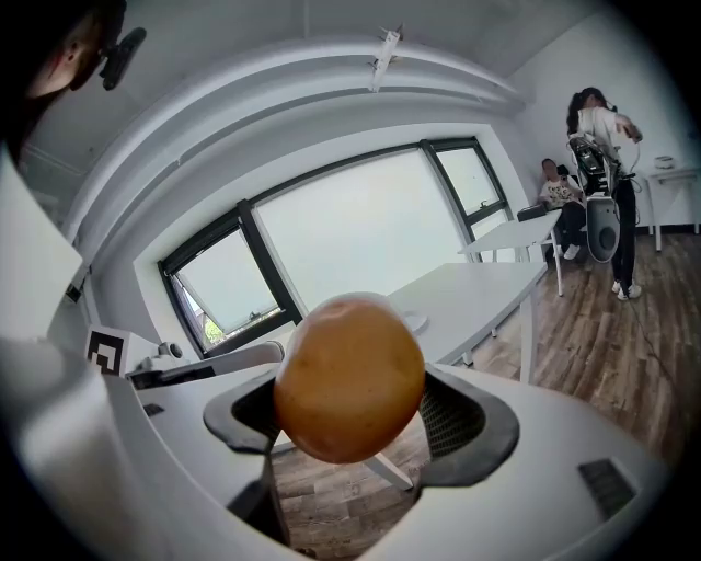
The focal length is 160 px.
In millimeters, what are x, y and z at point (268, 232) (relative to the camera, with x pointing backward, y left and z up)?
(-1109, 607, 333)

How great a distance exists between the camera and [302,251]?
3.805 ft

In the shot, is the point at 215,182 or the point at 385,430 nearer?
the point at 385,430

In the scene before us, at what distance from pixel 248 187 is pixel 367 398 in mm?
1258

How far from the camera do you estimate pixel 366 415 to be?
61 mm

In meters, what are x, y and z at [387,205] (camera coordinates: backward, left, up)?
(-1.253, -0.279, 0.588)

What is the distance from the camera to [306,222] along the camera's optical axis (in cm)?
115.4

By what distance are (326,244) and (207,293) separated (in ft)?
3.524

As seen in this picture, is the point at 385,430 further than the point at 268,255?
No

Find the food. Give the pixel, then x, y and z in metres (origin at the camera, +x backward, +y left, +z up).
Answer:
(347,377), at (-0.065, 0.002, -0.043)

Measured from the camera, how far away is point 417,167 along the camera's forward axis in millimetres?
1283

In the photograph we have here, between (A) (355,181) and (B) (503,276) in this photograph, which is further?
(A) (355,181)

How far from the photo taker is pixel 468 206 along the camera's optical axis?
1.366m

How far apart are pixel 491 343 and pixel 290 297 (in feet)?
4.992

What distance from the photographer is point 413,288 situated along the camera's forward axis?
0.806 meters

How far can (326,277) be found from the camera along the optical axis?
47.17 inches

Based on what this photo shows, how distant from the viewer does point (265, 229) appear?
1.088 metres

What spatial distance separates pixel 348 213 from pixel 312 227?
29.3 cm
